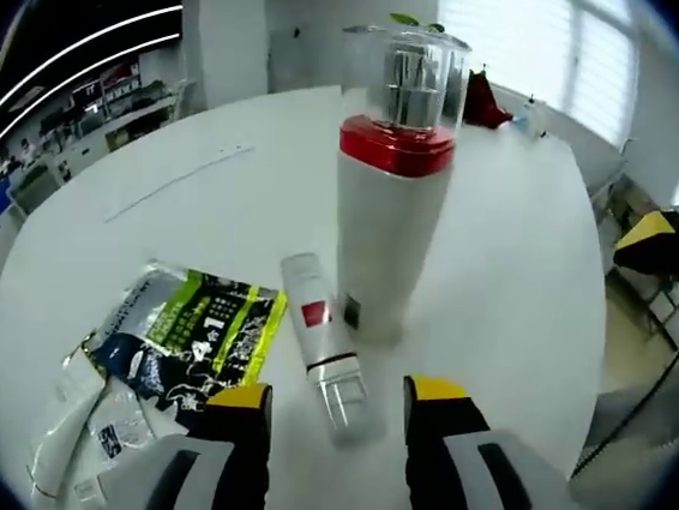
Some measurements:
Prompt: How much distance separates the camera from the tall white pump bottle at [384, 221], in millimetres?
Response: About 92 millimetres.

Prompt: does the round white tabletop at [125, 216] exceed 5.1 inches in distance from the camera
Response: Yep

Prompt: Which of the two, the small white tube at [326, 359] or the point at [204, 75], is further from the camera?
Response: The point at [204, 75] sits farther back.

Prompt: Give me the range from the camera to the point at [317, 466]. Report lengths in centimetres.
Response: Looks like 10.4 centimetres.

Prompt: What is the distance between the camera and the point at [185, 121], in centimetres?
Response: It's 67.0 centimetres away.

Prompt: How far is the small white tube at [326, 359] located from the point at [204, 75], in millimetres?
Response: Around 2813 millimetres.

